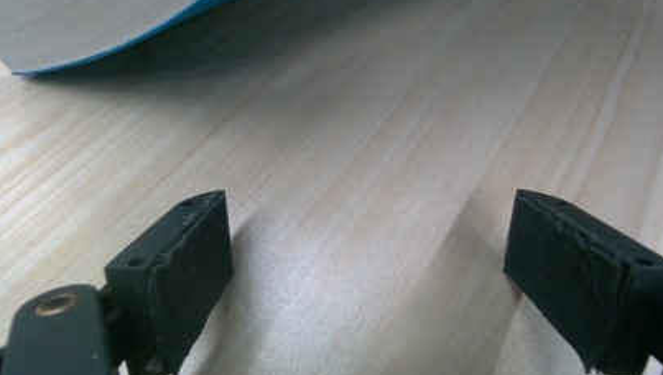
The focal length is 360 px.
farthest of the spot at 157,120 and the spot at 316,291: the spot at 157,120
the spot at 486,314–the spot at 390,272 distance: 2.9 centimeters
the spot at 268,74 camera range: 14.4 centimeters
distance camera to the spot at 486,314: 9.9 centimeters
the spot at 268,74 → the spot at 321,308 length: 9.3 centimeters
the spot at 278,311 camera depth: 10.1 centimeters
